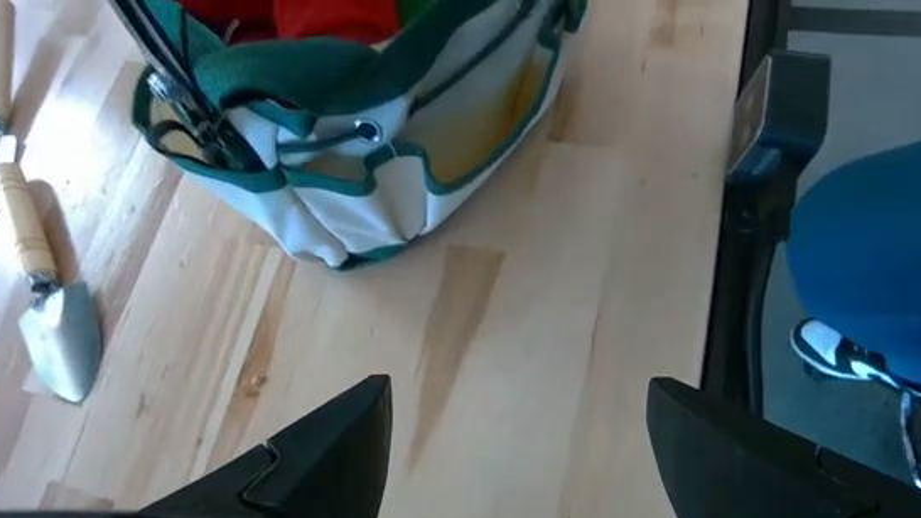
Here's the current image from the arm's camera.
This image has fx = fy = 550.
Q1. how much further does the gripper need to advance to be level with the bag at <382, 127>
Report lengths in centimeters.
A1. 9.7 cm

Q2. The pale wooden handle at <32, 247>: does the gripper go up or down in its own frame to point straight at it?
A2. down

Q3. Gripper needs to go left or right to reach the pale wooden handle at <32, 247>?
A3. left

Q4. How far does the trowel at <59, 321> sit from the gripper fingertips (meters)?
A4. 0.324 m

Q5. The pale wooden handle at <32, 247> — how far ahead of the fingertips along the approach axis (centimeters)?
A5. 22.4 cm

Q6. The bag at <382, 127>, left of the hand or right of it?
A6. left

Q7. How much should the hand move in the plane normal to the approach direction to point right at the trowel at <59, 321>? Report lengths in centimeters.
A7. 24.9 cm left, 6.0 cm down

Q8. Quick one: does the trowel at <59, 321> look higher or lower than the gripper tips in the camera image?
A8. higher

